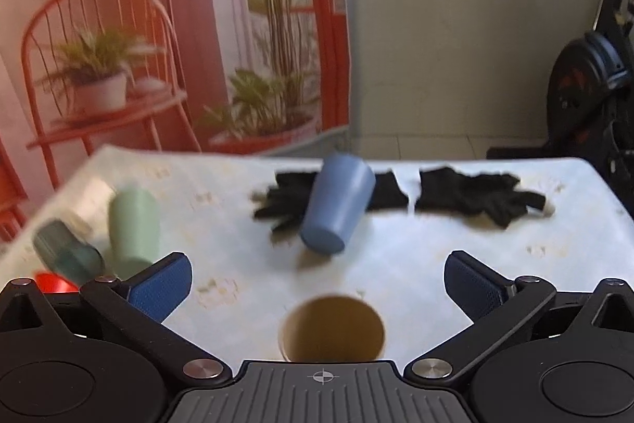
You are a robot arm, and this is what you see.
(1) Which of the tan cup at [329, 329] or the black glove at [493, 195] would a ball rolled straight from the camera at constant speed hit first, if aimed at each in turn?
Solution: the tan cup
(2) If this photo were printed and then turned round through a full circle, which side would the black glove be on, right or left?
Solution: right
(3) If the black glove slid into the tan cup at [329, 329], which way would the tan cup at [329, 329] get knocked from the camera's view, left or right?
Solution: left
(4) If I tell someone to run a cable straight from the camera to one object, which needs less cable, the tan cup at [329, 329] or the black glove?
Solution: the tan cup
